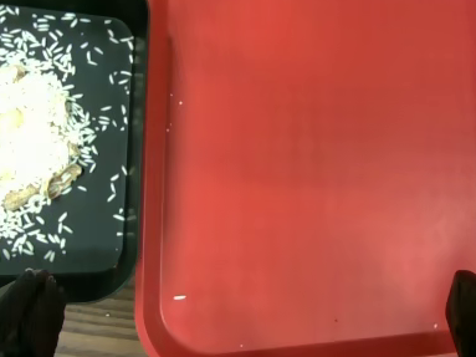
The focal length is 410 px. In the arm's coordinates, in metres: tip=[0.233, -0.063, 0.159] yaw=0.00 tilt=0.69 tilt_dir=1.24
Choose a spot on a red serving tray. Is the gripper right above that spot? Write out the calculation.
Red serving tray: at (329, 111)
Going straight down, the gripper lands at: (184, 251)
Error right in the image ≈ 0.103 m
Error up in the image ≈ 0.100 m
Image right, in the arm's axes = (cos(yaw), sin(yaw)) = (cos(0.00), sin(0.00)) = (1.000, 0.000)
Image up, in the arm's axes = (-sin(yaw), cos(yaw)) = (0.000, 1.000)
Move = error right * image right + error up * image up = 0.103 * (1.000, 0.000) + 0.100 * (0.000, 1.000) = (0.103, 0.100) m
Target = tip + move = (0.233, -0.063) + (0.103, 0.100) = (0.336, 0.037) m
Length of the move = sqrt(0.103^2 + 0.100^2) = 0.144 m
Lined up (within 0.02 m)? 0.144 >= 0.02, so no
